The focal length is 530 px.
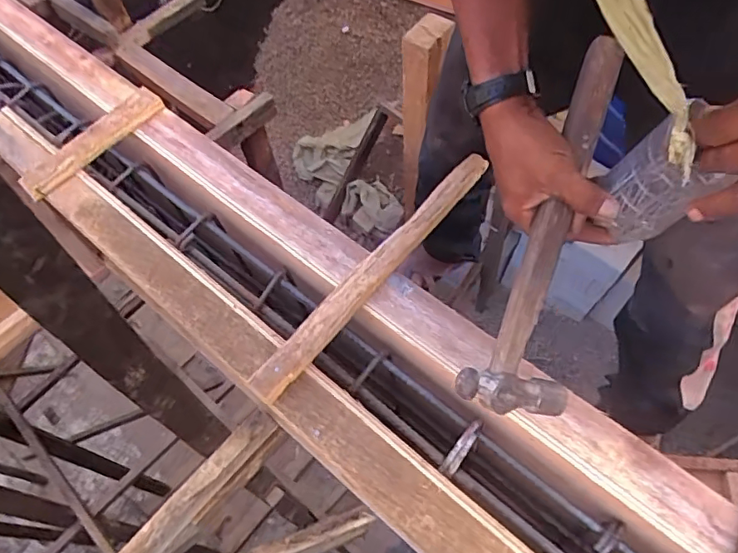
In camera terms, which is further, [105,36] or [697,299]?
[105,36]

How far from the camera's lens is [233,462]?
3.043 feet

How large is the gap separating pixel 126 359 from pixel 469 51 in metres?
0.47

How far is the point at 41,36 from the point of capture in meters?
0.94

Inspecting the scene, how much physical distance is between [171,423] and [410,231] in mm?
432

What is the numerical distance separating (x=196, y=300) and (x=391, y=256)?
0.26m

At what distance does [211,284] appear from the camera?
0.69 metres

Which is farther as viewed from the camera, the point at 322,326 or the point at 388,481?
the point at 322,326

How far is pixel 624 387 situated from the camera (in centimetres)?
84.3

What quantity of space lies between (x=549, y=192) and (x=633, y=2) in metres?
0.18

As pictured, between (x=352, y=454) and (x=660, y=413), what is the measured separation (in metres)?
0.53

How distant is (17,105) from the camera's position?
911mm

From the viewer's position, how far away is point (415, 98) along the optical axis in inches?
31.61

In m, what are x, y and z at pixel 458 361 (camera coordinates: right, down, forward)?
(0.106, 0.101, 0.627)

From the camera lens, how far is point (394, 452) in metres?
0.58

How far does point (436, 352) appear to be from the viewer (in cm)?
63.2

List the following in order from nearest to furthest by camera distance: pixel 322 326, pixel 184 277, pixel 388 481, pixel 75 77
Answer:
pixel 388 481
pixel 322 326
pixel 184 277
pixel 75 77

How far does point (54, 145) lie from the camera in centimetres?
82.6

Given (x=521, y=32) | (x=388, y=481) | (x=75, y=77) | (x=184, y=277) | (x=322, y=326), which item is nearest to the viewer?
(x=521, y=32)

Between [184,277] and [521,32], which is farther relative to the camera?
[184,277]

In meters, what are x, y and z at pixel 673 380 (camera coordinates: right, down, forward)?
(0.453, 0.155, 0.789)

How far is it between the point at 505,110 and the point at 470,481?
1.338ft

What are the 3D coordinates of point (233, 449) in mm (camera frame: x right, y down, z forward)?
(-234, 301, 920)
